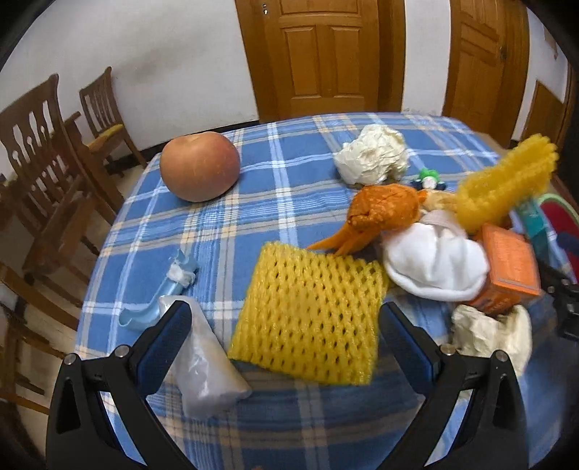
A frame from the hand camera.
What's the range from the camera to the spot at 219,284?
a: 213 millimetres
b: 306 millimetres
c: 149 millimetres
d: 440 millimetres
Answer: c
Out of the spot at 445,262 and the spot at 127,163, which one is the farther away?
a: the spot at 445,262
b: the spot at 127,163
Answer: b
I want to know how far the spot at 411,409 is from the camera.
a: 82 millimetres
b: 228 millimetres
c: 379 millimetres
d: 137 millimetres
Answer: a
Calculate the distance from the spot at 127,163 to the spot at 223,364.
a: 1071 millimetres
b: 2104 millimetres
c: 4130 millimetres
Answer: b
